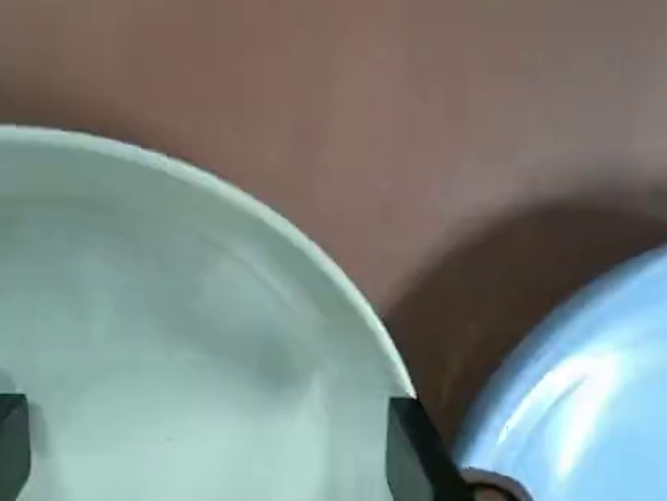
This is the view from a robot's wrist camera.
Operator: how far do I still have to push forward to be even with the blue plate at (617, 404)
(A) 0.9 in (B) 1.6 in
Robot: A
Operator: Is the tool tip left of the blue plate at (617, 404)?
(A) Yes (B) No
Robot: A
